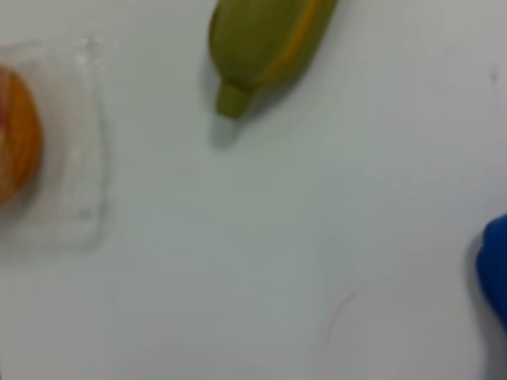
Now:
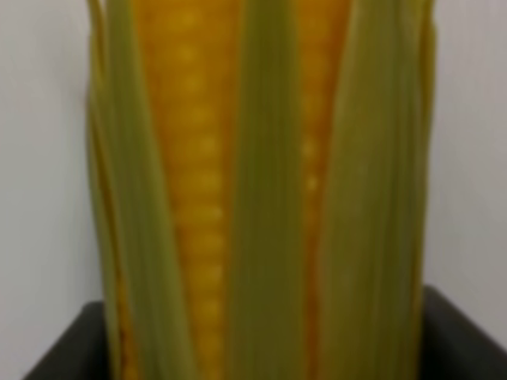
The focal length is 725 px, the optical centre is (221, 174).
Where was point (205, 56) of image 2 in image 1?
out of view
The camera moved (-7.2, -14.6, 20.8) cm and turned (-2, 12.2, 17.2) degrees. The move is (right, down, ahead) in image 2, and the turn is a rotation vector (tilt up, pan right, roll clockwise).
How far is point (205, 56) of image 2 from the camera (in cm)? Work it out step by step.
Match in image 1: out of view, so can't triangulate
Depth ≈ 9.5 cm
